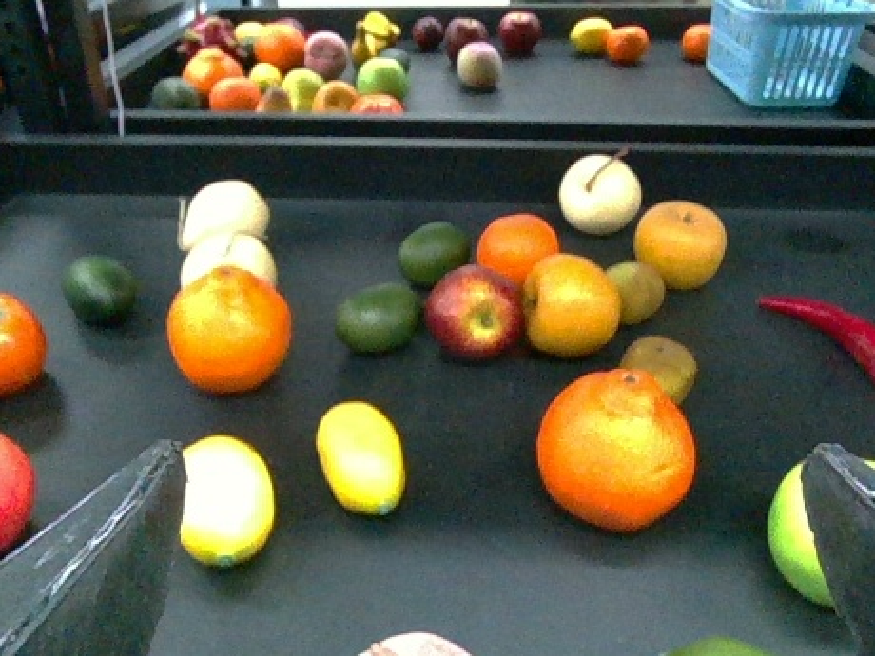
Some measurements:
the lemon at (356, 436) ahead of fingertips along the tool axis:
13.4 in
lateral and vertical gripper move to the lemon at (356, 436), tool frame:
2.3 in to the left; 11.1 in down
